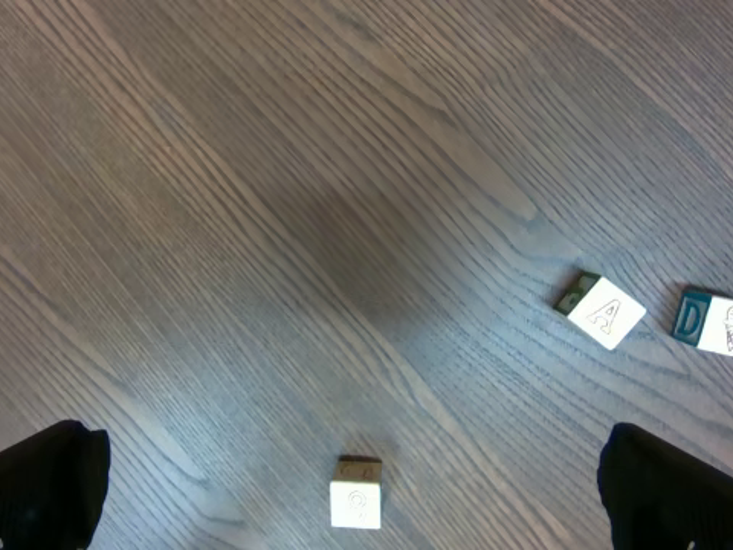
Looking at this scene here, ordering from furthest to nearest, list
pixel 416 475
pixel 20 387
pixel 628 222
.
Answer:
pixel 20 387 → pixel 416 475 → pixel 628 222

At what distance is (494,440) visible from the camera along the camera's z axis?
1.048 ft

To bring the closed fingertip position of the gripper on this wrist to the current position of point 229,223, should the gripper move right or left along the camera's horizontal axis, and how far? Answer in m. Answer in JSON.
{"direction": "left", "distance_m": 0.083}

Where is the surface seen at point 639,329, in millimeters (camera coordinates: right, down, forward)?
(162, 32, 305)

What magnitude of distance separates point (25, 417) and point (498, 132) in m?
0.386

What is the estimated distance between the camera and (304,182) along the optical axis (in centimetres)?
31.5

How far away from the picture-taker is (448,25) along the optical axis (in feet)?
0.983

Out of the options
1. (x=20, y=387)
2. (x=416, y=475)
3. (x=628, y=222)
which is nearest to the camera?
(x=628, y=222)

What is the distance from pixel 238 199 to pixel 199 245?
41 mm

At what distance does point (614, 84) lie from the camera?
294 mm

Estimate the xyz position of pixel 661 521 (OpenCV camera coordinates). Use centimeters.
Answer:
(4.6, 3.9, 8.0)

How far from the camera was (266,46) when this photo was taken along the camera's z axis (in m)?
0.310

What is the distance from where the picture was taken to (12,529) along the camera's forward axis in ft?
0.226

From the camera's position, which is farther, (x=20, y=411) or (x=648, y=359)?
(x=20, y=411)

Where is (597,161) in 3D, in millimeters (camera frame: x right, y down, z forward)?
(135, -67, 299)

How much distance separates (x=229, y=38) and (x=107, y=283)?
0.603 feet

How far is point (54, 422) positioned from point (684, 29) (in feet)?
1.577

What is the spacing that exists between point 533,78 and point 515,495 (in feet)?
0.846

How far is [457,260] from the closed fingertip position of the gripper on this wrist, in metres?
0.229

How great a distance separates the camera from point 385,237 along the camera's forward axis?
314mm

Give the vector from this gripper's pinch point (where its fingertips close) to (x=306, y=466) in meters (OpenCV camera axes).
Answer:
(-0.034, 0.096, 0.238)

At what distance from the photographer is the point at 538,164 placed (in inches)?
11.88

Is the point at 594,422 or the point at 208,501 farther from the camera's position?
the point at 208,501

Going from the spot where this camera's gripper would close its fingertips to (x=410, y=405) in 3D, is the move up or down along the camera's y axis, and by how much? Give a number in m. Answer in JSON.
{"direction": "down", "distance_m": 0.050}

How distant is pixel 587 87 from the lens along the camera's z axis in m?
0.296

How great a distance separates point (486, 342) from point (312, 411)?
122 mm

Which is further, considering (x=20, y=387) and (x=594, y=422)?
(x=20, y=387)
